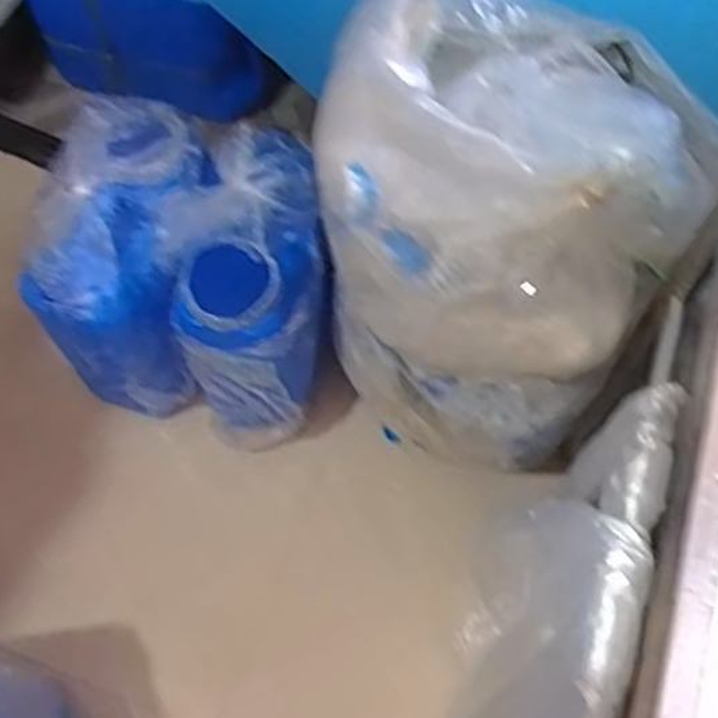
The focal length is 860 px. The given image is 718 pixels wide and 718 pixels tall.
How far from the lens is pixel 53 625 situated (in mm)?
1437

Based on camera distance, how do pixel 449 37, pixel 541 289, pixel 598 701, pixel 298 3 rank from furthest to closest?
pixel 298 3
pixel 449 37
pixel 541 289
pixel 598 701

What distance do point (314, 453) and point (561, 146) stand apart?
0.829 m

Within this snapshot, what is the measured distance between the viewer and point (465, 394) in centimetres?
107.7

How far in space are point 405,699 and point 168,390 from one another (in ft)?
2.071

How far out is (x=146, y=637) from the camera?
4.723 ft

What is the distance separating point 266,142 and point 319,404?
48.3cm

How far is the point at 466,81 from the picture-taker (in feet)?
2.976

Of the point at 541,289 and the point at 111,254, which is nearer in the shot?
the point at 541,289

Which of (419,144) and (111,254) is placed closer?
(419,144)

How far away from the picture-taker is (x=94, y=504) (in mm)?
1487

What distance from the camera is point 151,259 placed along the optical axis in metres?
1.149

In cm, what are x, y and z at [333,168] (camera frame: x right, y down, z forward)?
(-2.6, -20.1, 90.6)

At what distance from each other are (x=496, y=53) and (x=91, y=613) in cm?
108.8

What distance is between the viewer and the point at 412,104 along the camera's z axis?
77.4 cm

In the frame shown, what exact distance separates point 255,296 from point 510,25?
0.460m

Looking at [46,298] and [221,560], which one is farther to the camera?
[221,560]

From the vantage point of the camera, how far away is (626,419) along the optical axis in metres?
0.886

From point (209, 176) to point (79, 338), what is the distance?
29.5 centimetres

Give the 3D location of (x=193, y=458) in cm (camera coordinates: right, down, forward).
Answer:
(-29.3, 17.6, 152.7)

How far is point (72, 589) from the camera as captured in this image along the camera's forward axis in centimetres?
145.5

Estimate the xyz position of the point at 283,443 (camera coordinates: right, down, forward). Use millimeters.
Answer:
(-130, 147, 1500)

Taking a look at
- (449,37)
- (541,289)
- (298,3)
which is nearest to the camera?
(541,289)
